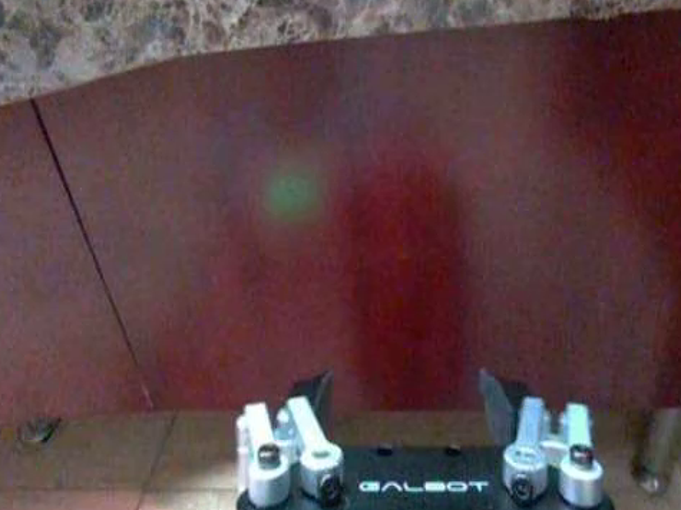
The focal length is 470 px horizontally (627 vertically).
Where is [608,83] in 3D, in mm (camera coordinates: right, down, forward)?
(241, -116, 396)

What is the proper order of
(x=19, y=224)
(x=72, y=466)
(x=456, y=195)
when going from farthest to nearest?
(x=72, y=466), (x=19, y=224), (x=456, y=195)

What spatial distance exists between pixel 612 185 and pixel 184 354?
523mm

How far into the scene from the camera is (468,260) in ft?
1.633

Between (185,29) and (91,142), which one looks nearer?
(185,29)

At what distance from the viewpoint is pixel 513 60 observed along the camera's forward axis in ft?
1.317

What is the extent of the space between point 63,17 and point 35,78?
43 mm

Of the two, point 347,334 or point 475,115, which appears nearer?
point 475,115

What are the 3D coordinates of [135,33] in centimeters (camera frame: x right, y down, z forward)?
(-16.1, -13.1, 38.1)

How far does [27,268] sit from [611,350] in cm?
69.8

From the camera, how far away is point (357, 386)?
60.2 centimetres

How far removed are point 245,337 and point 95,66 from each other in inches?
11.41

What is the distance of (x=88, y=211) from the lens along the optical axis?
54.2 centimetres

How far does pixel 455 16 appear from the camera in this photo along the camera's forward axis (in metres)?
0.350

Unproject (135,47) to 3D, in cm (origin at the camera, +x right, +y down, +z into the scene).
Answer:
(-16.3, -12.5, 38.7)

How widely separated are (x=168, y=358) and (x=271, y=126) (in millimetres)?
296

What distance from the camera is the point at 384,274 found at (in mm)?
521

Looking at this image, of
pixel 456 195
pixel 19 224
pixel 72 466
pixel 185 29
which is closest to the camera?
pixel 185 29

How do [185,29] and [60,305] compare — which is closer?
[185,29]

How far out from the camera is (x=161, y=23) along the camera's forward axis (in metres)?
0.380

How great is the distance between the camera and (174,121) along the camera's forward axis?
0.479 metres

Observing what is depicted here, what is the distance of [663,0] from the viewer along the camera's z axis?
0.319 m

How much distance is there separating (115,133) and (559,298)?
491mm
